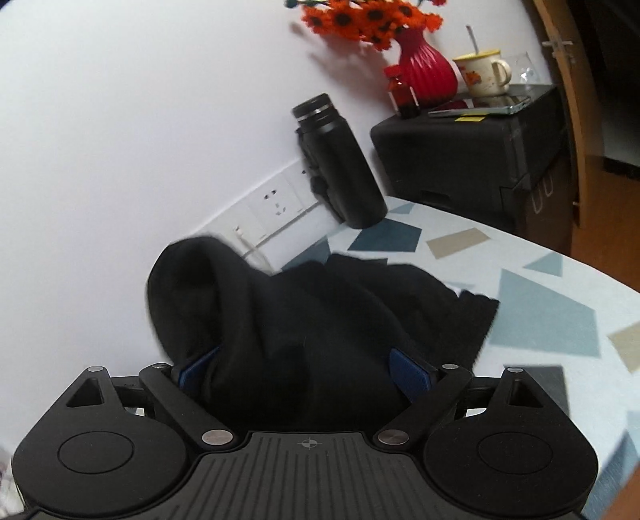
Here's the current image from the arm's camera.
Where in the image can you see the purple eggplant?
not in frame
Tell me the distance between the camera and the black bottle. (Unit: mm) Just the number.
481
